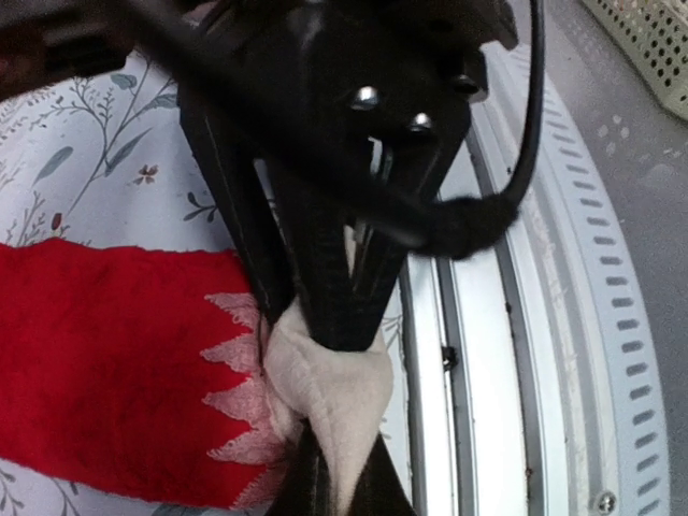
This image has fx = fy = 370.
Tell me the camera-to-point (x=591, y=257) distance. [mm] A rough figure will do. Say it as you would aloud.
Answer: one hundred forty-five millimetres
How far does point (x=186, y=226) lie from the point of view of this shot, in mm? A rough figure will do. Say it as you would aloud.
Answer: one hundred twenty-nine millimetres
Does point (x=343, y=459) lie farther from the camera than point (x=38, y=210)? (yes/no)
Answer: no
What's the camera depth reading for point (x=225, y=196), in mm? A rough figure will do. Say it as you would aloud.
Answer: ninety-seven millimetres
